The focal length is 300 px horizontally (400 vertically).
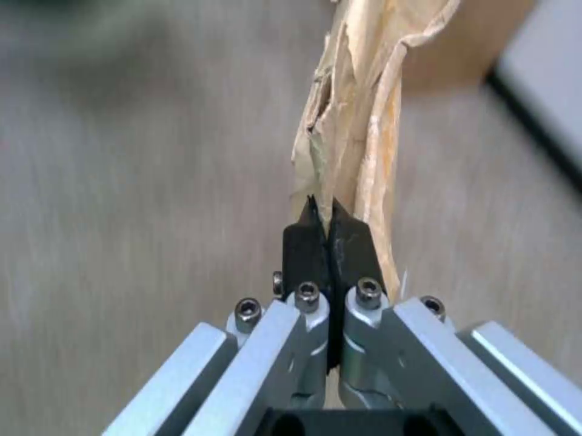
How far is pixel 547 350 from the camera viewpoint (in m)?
0.448

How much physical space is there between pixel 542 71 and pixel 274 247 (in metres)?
0.635

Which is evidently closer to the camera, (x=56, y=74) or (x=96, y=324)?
(x=96, y=324)

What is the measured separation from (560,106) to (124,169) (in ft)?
2.631

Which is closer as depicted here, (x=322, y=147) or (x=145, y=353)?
(x=322, y=147)

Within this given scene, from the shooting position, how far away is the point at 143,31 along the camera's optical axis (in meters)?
0.539

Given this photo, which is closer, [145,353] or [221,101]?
[145,353]

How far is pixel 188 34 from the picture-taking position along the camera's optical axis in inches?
22.56

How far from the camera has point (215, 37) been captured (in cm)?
59.3

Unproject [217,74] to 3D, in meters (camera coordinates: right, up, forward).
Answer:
(-0.137, 0.200, 0.541)

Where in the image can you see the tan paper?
(352, 120)

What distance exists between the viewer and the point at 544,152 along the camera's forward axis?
62.8cm

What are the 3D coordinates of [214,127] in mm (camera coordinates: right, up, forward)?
(-125, 113, 480)

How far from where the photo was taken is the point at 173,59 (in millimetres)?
528

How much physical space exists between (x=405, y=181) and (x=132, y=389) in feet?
1.510

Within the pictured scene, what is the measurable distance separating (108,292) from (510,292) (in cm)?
59.1

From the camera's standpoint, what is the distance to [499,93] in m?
0.670

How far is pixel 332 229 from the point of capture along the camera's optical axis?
12.0 centimetres
